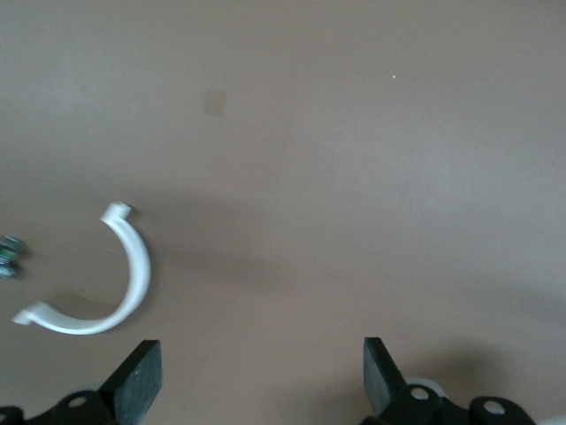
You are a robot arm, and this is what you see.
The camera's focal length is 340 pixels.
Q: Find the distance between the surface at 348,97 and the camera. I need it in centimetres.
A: about 41.0 cm
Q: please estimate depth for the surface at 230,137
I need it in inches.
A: about 16.3 in
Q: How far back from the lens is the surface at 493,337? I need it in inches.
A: about 17.5 in
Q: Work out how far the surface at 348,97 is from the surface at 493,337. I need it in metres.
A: about 0.360 m
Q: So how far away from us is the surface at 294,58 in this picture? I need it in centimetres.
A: about 40.5 cm
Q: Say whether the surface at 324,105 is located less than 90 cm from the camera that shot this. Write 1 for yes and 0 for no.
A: 1
